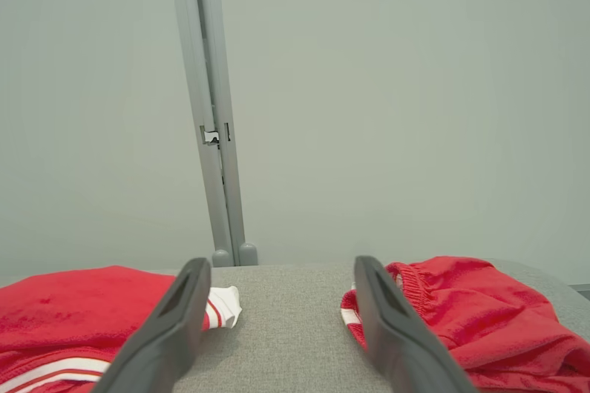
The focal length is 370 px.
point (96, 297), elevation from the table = 5.5 cm
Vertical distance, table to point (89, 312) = 5.1 cm
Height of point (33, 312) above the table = 5.3 cm
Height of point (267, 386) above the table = 0.0 cm
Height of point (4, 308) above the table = 5.4 cm
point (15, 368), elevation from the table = 2.8 cm
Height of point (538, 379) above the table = 2.2 cm
